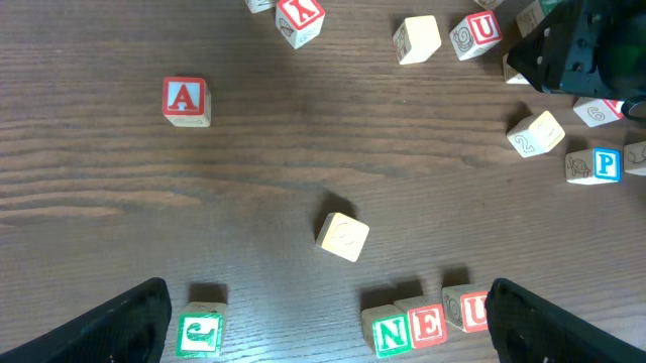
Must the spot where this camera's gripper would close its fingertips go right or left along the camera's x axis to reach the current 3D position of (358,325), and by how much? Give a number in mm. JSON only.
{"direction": "right", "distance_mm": 29}

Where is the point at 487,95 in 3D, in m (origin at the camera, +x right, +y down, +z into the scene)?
(0.163, -0.088, 0.329)

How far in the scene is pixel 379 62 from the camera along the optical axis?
311mm

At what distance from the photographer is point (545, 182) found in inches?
12.98

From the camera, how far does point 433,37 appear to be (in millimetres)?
290

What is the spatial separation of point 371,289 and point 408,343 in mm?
50

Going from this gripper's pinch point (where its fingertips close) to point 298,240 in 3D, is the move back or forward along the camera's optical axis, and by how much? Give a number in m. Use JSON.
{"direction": "forward", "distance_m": 0.183}

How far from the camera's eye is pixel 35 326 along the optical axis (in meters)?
0.237

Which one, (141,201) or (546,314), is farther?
(141,201)

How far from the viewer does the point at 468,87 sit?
0.326m

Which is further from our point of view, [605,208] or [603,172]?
[605,208]

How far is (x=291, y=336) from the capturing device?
0.269 meters

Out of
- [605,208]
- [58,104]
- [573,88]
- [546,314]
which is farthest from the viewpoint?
[605,208]

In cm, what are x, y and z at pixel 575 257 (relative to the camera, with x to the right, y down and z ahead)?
(25.2, 7.6, 32.6)

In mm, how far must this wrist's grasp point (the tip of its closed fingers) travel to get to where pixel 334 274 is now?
191

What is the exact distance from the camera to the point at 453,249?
303 mm

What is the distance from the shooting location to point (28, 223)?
0.244 meters

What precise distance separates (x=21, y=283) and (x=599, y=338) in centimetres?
33.0

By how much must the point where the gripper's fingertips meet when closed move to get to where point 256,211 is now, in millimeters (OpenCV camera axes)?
(-57, -9, 180)

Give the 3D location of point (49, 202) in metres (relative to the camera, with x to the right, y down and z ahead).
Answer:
(-0.211, 0.015, 0.248)

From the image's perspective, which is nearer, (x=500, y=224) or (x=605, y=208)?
(x=500, y=224)

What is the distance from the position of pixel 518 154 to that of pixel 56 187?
410mm

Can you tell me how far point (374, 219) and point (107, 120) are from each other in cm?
23.7

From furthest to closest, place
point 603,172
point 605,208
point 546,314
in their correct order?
point 605,208 > point 603,172 > point 546,314

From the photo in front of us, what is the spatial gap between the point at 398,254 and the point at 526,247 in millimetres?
133

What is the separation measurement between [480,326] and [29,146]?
0.385 m

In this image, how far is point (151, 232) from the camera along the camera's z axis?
0.849 feet
